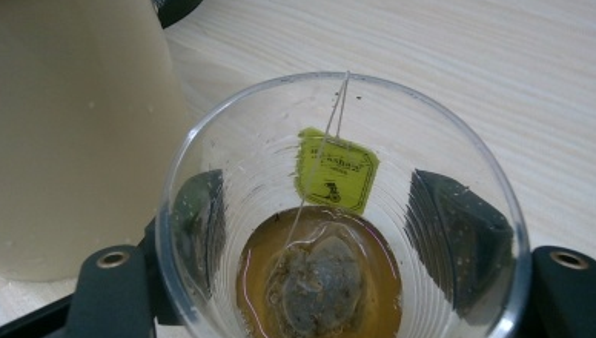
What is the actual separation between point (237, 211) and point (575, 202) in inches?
7.34

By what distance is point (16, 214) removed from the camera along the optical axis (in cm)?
11.2

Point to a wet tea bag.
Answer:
(318, 281)

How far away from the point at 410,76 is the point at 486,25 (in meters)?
0.10

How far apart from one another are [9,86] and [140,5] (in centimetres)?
4.9

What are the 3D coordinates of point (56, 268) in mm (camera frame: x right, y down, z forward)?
(-109, 45, 146)

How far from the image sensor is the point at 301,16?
0.971 feet

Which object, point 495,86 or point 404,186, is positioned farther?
point 495,86

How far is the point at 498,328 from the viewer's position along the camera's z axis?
0.204ft

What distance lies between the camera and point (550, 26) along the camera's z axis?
289 mm

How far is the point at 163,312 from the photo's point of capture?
66mm

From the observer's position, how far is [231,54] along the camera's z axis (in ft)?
0.86

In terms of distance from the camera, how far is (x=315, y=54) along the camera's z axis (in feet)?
0.86

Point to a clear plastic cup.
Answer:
(341,217)

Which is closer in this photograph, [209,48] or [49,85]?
[49,85]

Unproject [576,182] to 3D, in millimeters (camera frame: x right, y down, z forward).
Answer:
(160, 8, 196)

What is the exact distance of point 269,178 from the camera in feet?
0.43

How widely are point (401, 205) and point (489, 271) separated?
4.7 centimetres

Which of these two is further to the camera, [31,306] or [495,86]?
[495,86]
